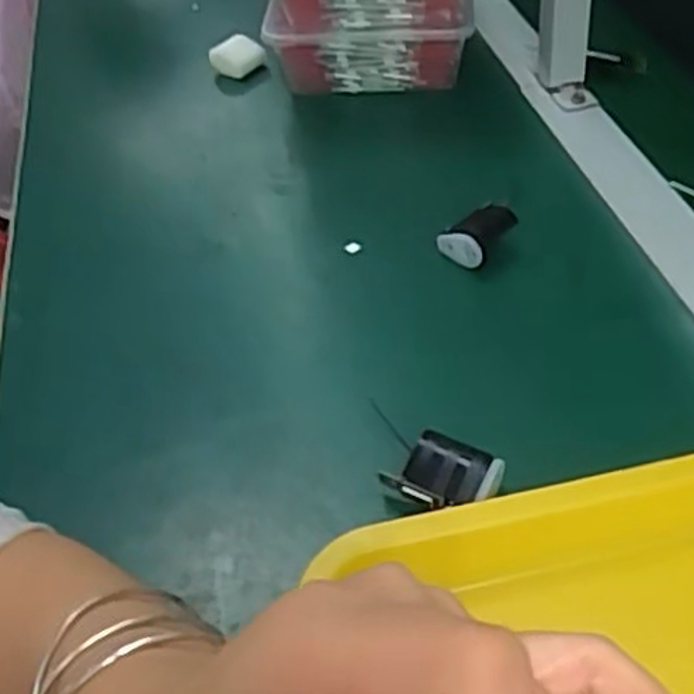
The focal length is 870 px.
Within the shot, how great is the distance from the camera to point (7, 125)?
1.388 m

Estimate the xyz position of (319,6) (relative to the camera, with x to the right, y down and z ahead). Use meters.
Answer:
(-0.019, -0.258, 0.662)

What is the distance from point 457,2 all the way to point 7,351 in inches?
16.00

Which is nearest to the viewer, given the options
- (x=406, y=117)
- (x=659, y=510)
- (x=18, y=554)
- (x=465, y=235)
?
(x=18, y=554)

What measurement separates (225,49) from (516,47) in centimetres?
24.8

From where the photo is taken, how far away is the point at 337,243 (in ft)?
1.866

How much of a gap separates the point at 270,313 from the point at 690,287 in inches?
10.52

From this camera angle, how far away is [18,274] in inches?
22.57

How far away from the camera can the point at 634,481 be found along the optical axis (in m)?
0.379

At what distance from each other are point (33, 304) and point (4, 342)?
30mm

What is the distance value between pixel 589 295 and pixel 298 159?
0.833 feet

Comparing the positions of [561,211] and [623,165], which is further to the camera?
[623,165]

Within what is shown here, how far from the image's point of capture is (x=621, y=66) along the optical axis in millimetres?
700

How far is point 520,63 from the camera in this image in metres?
0.731

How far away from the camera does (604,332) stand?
1.636 feet

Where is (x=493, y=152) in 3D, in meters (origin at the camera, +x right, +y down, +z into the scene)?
(0.107, -0.141, 0.623)

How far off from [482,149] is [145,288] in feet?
0.846

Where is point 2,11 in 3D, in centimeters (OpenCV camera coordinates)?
(-47.8, -47.0, 126.5)

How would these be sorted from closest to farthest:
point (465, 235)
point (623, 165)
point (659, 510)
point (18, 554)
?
1. point (18, 554)
2. point (659, 510)
3. point (465, 235)
4. point (623, 165)

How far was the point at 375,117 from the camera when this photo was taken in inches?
27.52

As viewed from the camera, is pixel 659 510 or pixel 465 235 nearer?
pixel 659 510

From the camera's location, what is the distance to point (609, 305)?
1.661 feet

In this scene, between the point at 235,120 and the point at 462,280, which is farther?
the point at 235,120
